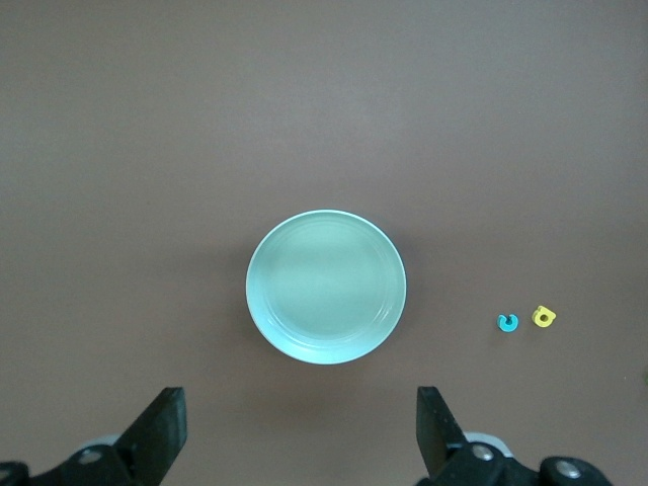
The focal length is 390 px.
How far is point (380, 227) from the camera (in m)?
0.499
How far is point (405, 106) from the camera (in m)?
0.473
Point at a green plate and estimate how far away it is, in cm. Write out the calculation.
Location: (325, 286)
Edge pixels: (246, 287), (405, 287)
Span in pixels = 405 − 246 = 159 px
True span ≈ 19.7 cm
Depth = focal length × true span ÷ span in pixels = 390 × 19.7 ÷ 159 = 48.3 cm
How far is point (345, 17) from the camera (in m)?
0.454
